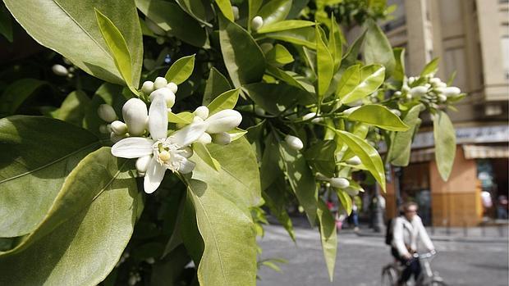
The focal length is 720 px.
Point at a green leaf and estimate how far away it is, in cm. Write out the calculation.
Pixel: (300, 180)
Opposite edges: (285, 143), (314, 223)
Apparent size = sqrt((314 - 285)**2 + (223 - 143)**2) = 85 px
Actual size ~ 8.0 cm
Distance = focal length * actual size / apparent size = 720 * 8.0 / 85 = 67.8 cm
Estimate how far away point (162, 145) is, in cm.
60.0
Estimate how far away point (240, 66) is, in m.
0.670
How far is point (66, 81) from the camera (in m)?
0.768
